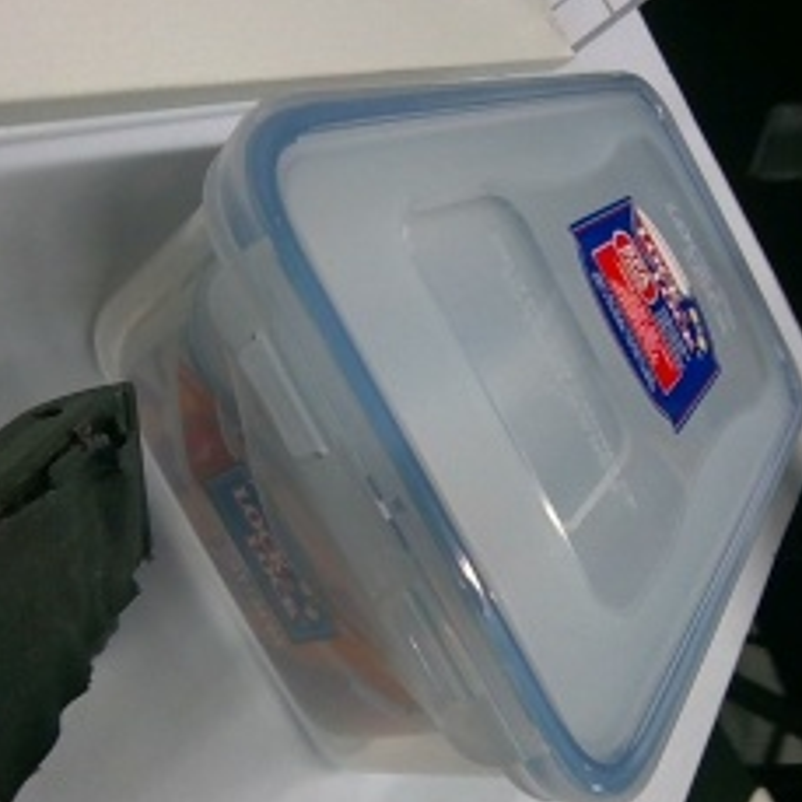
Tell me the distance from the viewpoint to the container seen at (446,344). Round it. 13 cm.
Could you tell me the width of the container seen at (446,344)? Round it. 12 cm.
